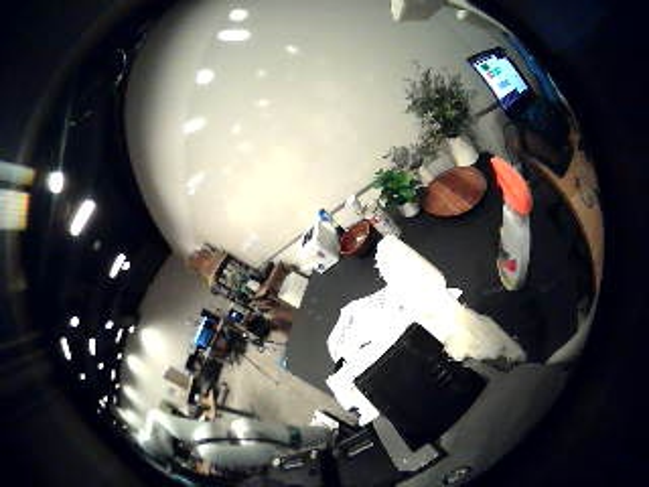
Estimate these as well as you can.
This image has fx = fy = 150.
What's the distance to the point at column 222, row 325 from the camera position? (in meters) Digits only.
3.715
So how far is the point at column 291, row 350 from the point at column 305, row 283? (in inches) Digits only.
31.4
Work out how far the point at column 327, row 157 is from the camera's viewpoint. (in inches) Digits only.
30.0
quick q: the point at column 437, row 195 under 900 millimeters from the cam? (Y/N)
Y
